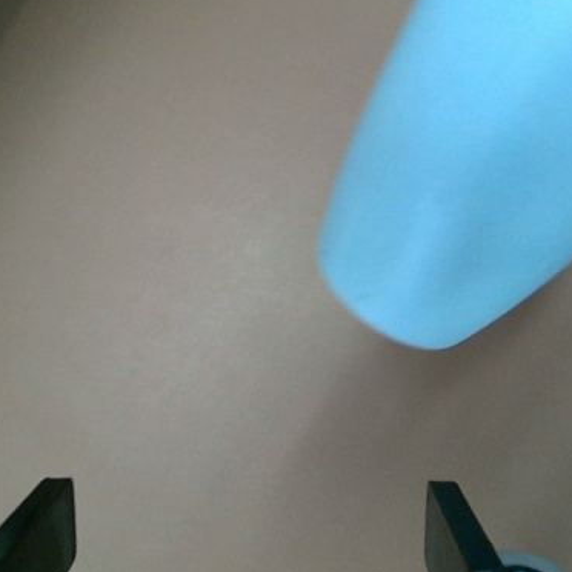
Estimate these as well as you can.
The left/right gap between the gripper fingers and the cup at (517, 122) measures 8.2 centimetres to the right.
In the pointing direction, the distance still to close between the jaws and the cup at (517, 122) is 3.2 centimetres.
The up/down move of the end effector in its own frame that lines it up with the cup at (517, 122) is 10.5 centimetres up.
